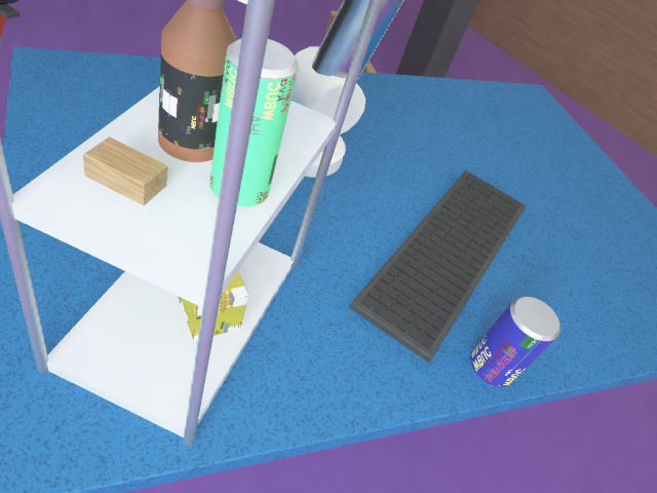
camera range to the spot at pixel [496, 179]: 107 cm
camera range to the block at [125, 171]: 43 cm
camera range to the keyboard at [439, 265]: 84 cm
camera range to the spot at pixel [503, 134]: 120 cm
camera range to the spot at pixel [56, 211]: 42 cm
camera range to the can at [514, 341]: 66 cm
